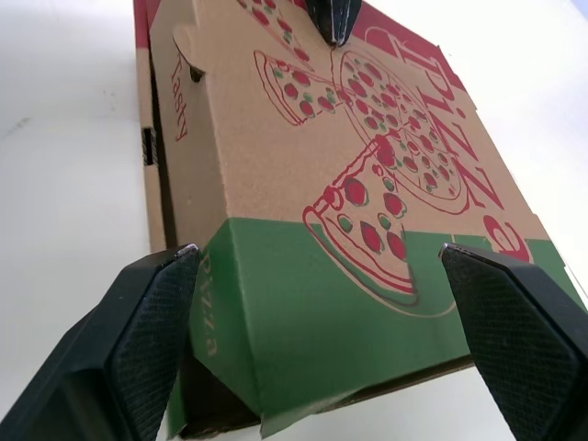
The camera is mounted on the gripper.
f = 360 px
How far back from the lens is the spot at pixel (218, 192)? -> 0.098 meters
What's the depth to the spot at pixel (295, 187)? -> 0.111 meters
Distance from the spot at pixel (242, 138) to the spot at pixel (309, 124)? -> 0.033 meters
